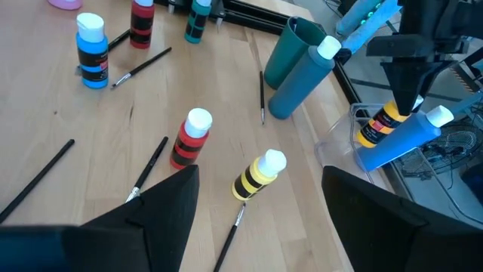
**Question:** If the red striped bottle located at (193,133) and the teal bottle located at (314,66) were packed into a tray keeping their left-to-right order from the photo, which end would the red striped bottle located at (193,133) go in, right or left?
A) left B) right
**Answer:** A

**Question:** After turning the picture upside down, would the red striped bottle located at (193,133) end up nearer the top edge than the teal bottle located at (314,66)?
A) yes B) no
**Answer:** A

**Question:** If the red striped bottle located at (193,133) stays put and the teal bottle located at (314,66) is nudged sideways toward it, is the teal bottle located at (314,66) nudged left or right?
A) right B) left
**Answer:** B

